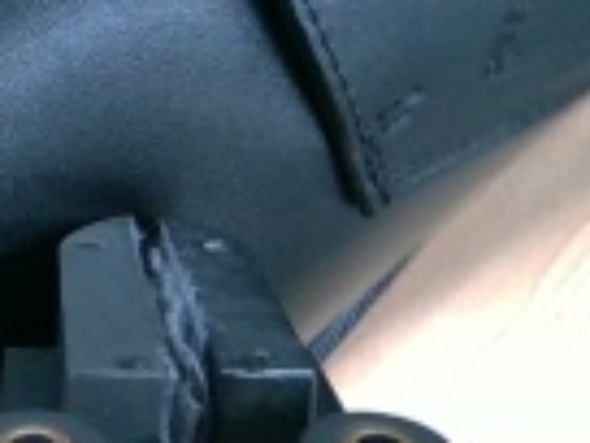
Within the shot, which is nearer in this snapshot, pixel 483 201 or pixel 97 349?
pixel 97 349

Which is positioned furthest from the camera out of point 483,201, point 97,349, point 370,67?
point 483,201

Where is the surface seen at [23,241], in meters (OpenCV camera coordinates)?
(-0.028, 0.002, 0.096)

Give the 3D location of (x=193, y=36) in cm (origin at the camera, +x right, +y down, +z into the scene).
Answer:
(-1.1, -2.0, 10.3)

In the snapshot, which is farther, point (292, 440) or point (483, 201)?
point (483, 201)

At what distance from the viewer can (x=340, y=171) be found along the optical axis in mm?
123

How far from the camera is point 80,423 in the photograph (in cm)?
7.0

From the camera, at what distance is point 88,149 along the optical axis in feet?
0.323

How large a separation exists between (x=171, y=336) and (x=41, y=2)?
0.037 m

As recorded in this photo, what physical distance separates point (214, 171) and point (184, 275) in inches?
0.77

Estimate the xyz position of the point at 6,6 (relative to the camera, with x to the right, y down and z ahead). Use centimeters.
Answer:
(-2.9, -2.2, 9.2)

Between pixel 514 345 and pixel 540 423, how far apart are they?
0.59 inches

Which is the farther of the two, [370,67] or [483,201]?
[483,201]

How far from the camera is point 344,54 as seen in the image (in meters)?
0.114

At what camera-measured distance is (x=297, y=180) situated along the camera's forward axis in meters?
0.118

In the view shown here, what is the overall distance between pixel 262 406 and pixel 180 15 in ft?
0.149

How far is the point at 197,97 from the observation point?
4.12 inches

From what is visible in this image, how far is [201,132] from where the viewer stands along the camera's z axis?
10.6 centimetres

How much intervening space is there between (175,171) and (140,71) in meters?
0.012

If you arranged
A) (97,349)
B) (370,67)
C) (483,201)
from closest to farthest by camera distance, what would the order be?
(97,349)
(370,67)
(483,201)

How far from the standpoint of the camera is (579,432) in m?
0.191

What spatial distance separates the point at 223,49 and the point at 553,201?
0.406ft

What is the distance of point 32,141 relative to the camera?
0.095 metres
